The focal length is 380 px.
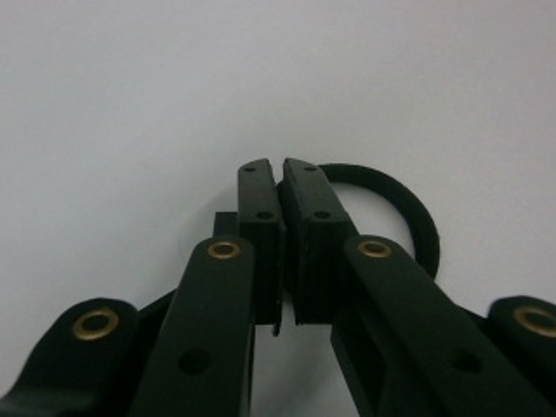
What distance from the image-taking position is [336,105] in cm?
12.9

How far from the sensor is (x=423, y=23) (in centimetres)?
14.5

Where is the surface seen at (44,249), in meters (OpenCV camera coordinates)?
(-0.069, 0.012, 0.106)

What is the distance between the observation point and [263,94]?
0.13 metres

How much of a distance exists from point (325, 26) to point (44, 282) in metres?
0.13

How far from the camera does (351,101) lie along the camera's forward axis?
12.9cm

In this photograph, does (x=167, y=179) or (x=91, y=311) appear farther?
(x=167, y=179)

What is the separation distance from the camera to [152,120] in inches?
4.90

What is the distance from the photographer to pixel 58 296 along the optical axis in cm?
10.1

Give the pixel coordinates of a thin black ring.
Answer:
[403, 212]

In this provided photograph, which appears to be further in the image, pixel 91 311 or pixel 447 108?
pixel 447 108

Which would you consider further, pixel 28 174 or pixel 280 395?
pixel 28 174

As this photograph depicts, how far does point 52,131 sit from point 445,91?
0.440 ft

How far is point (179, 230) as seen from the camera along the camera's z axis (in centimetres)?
10.9

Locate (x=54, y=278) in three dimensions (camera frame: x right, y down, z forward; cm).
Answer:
(-6.4, 2.0, 10.2)

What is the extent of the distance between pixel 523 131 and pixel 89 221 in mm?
140

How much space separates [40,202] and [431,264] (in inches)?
4.62

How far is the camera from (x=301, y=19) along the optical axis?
0.14 m
